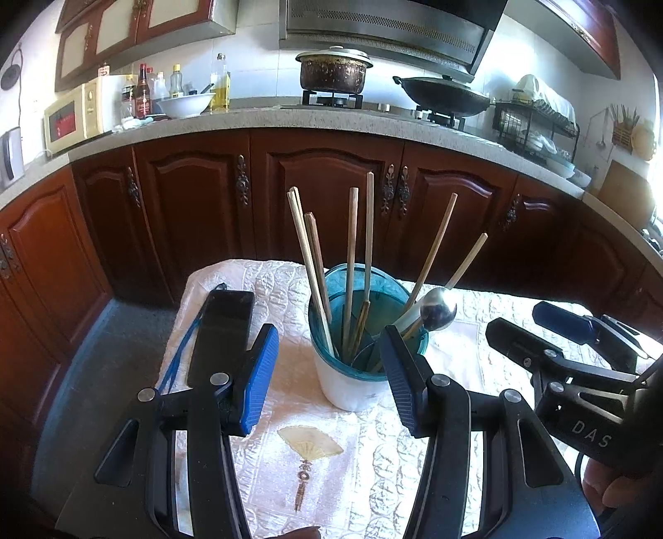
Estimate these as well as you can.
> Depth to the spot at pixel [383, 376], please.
19.3 centimetres
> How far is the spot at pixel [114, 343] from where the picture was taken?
75.6 centimetres
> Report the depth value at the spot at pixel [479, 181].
60.8 centimetres
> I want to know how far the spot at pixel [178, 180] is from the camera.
60.3 centimetres
